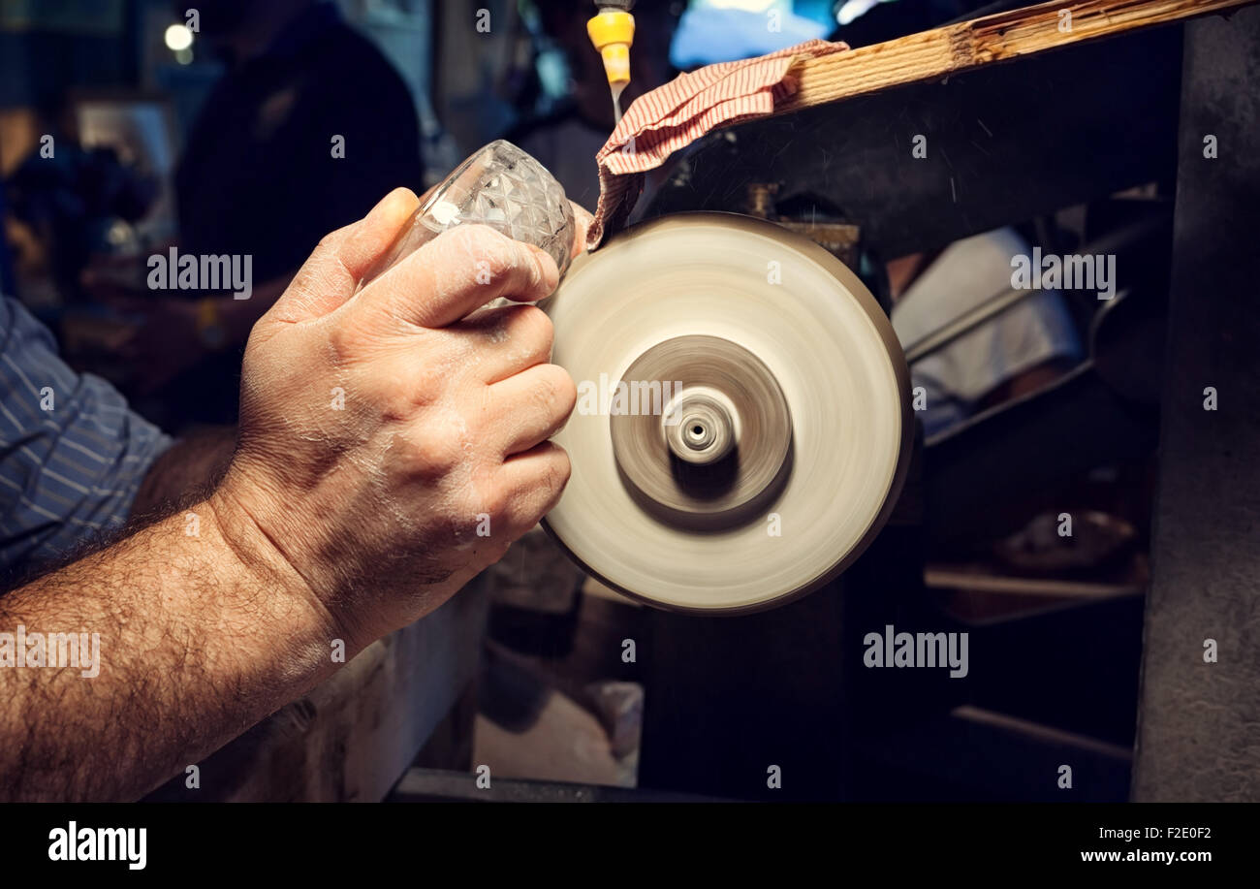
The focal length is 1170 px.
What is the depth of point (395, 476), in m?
0.43
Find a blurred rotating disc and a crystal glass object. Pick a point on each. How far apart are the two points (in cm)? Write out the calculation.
Blurred rotating disc: at (726, 414), depth ≈ 46.2 cm
Crystal glass object: at (492, 205), depth ≈ 45.0 cm
Offset across the image ≈ 12.1 cm
Depth offset = 46.2 − 45.0 = 1.2 cm
Distance = √(offset across the image² + depth offset²) = √(12.1² + 1.2²) = 12.2 cm
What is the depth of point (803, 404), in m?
0.47
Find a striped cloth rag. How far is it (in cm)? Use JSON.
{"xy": [689, 121], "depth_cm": 45.2}
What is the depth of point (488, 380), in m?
0.44
